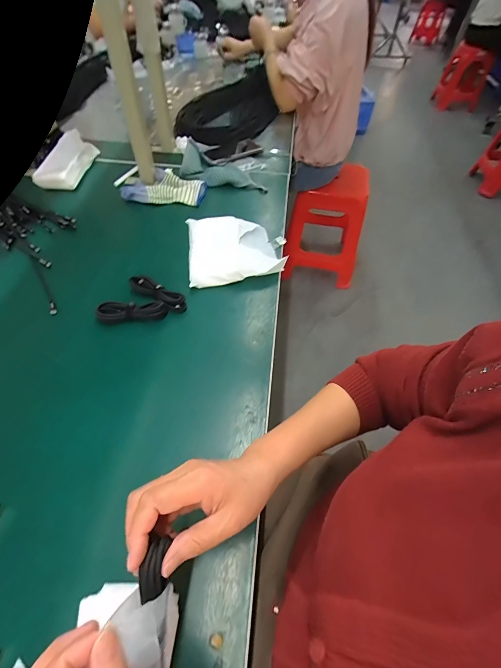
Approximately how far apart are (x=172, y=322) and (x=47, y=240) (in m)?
0.323

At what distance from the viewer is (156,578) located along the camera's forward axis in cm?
22.6

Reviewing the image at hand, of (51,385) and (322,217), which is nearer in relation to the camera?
(51,385)

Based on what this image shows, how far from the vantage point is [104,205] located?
2.284ft

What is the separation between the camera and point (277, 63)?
89.0cm

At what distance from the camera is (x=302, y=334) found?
4.862 ft

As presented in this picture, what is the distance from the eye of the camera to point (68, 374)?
0.475m

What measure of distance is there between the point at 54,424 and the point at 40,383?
0.065m

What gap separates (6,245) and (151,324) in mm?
343

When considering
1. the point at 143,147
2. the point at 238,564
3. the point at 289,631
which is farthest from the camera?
the point at 143,147

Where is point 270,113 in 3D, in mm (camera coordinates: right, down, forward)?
(65, -715, 991)

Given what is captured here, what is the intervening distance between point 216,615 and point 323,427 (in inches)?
8.06

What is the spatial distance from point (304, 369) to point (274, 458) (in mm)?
1134

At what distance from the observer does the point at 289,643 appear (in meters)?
0.273

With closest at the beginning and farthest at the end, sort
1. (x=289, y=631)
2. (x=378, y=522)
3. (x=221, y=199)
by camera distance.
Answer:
(x=378, y=522)
(x=289, y=631)
(x=221, y=199)

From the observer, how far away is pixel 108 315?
0.479m

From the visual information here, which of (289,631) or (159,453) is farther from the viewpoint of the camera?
(159,453)

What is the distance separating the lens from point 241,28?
4.743 ft

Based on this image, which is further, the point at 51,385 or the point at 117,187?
the point at 117,187

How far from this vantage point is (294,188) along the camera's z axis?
4.210 ft

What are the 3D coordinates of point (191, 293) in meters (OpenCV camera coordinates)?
(-0.103, -0.070, 0.528)

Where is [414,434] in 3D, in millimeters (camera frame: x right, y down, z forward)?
(129, 79, 241)

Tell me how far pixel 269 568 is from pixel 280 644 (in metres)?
0.120
